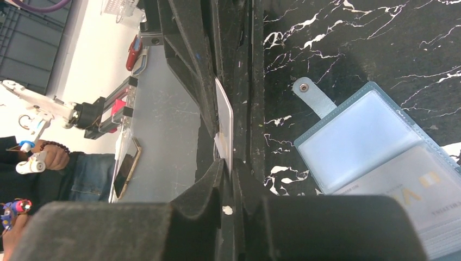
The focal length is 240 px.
Looking at this frame, should the TCP go left to align with the pale grey credit card at column 413, row 179?
Answer: No
Tell the distance of the fingers tips to the white credit card at column 224, row 136. Report lengths in cm. Roughly is fine.
Answer: About 2 centimetres
